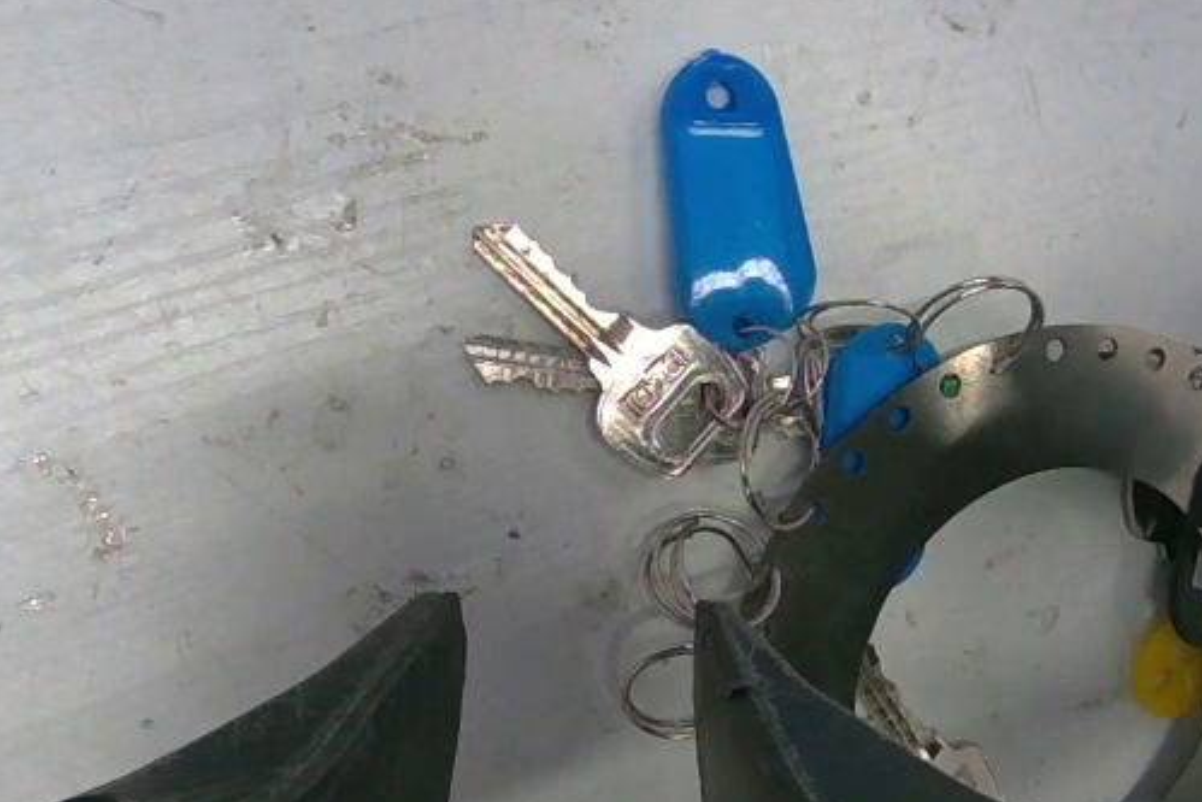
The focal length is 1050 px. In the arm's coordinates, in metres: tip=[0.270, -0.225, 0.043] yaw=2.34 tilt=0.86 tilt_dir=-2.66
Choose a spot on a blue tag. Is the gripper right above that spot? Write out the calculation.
Blue tag: at (733, 196)
Where the gripper would land: (523, 584)
Gap right in the image ~ 0.034 m
Gap up in the image ~ 0.066 m
Image right, in the arm's axes = (cos(yaw), sin(yaw)) = (cos(2.34), sin(2.34)) = (-0.696, 0.718)
Image up, in the arm's axes = (-sin(yaw), cos(yaw)) = (-0.718, -0.696)
Move = gap right * image right + gap up * image up = 0.034 * (-0.696, 0.718) + 0.066 * (-0.718, -0.696) = (-0.071, -0.022) m
Goal = tip + move = (0.270, -0.225) + (-0.071, -0.022) = (0.199, -0.247) m
Length of the move = sqrt((-0.071)**2 + (-0.022)**2) = 0.074 m
Lined up (within 0.02 m)? 0.074 >= 0.02, so no
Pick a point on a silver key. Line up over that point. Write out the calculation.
Silver key: at (656, 367)
Where the gripper would land: (523, 584)
Gap right in the image ~ 0.023 m
Gap up in the image ~ 0.037 m
Image right, in the arm's axes = (cos(yaw), sin(yaw)) = (cos(2.34), sin(2.34)) = (-0.696, 0.718)
Image up, in the arm's axes = (-sin(yaw), cos(yaw)) = (-0.718, -0.696)
Move = gap right * image right + gap up * image up = 0.023 * (-0.696, 0.718) + 0.037 * (-0.718, -0.696) = (-0.043, -0.009) m
Goal = tip + move = (0.270, -0.225) + (-0.043, -0.009) = (0.227, -0.234) m
Length of the move = sqrt((-0.043)**2 + (-0.009)**2) = 0.044 m
Lined up to begin with (within 0.02 m)? 0.044 >= 0.02, so no
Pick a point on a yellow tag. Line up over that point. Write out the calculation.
Yellow tag: at (1174, 665)
Where the gripper would land: (523, 584)
Gap right in the image ~ 0.141 m
Gap up in the image ~ -0.022 m
Image right, in the arm's axes = (cos(yaw), sin(yaw)) = (cos(2.34), sin(2.34)) = (-0.696, 0.718)
Image up, in the arm's axes = (-sin(yaw), cos(yaw)) = (-0.718, -0.696)
Move = gap right * image right + gap up * image up = 0.141 * (-0.696, 0.718) + (-0.022) * (-0.718, -0.696) = (-0.082, 0.117) m
Goal = tip + move = (0.270, -0.225) + (-0.082, 0.117) = (0.188, -0.108) m
Length of the move = sqrt((-0.082)**2 + 0.117**2) = 0.143 m
Lined up to begin with (within 0.02 m)? 0.143 >= 0.02, so no
